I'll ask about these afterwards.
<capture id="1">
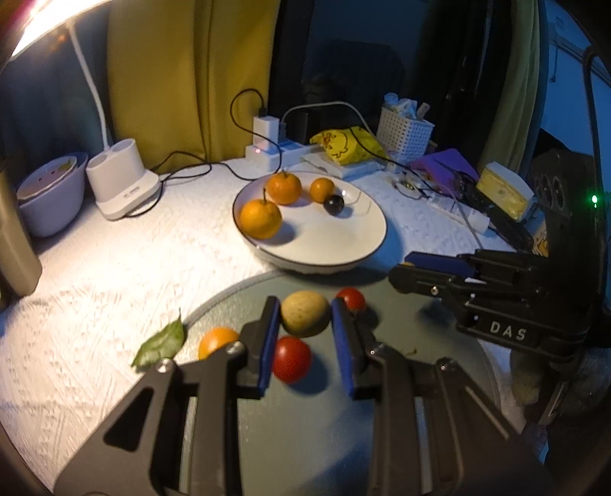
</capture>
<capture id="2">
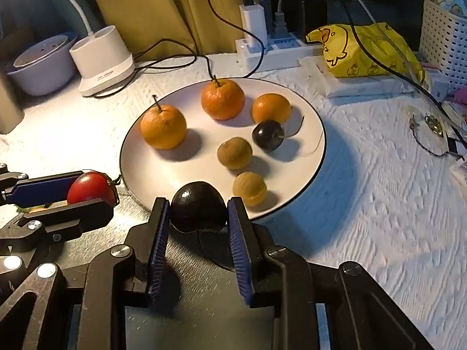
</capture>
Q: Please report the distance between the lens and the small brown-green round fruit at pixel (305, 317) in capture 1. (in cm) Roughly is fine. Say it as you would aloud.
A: eleven centimetres
